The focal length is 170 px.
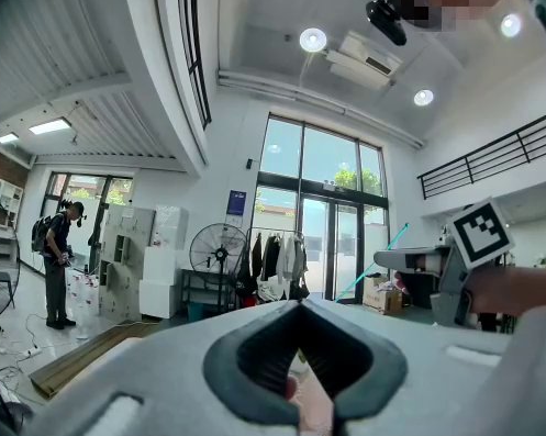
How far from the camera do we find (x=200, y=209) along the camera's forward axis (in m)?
2.82

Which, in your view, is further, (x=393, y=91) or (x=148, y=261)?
(x=393, y=91)

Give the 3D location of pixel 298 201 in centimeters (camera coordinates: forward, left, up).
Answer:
(341.6, -52.6, 35.0)

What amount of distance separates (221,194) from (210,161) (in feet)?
2.29

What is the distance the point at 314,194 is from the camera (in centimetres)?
350.6

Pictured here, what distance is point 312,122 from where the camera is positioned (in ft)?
12.48

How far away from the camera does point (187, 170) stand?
107.74 inches

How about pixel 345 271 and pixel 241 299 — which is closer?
pixel 241 299

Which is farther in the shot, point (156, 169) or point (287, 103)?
point (287, 103)

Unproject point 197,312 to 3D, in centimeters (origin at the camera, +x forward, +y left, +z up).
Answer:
(205.7, 108.7, -129.9)

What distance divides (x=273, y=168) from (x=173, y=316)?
321.0cm

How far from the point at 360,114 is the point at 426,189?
2.93 m

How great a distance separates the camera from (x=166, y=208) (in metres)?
2.42

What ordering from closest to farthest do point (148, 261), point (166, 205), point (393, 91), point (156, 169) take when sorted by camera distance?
point (148, 261), point (166, 205), point (156, 169), point (393, 91)

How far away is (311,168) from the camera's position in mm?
3645

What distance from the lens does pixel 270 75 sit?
3.49m

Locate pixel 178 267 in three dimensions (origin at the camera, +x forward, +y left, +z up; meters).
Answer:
(2.307, 1.430, -0.729)

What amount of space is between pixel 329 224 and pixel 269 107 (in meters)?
3.08

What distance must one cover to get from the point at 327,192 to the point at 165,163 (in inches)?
132.35

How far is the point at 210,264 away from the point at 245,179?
1.61 metres

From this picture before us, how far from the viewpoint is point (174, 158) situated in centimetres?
282.2

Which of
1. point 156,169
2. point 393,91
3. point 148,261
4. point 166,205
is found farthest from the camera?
point 393,91

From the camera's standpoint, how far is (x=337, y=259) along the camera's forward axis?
3.35 meters
